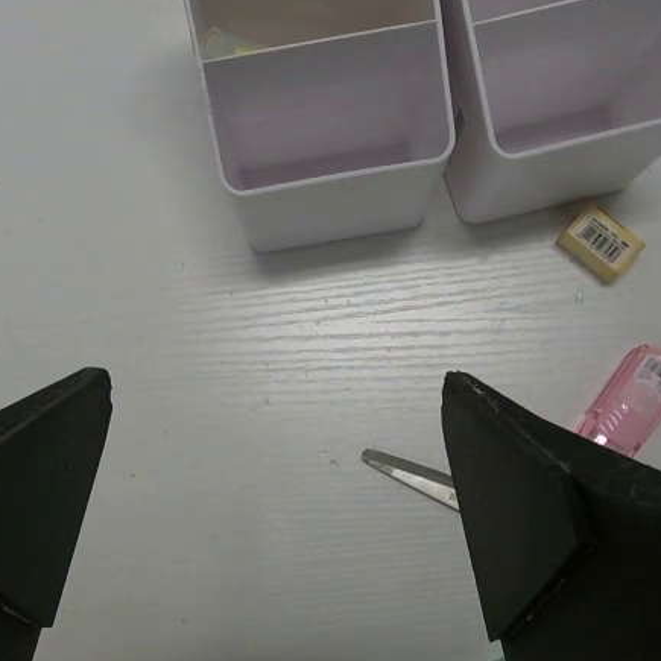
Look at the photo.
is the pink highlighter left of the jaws No.
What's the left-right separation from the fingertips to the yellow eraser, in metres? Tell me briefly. Should be 0.149 m to the right.
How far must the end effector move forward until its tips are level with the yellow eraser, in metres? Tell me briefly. It's 0.127 m.
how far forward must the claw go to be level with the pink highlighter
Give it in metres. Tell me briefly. 0.065 m in the pointing direction.
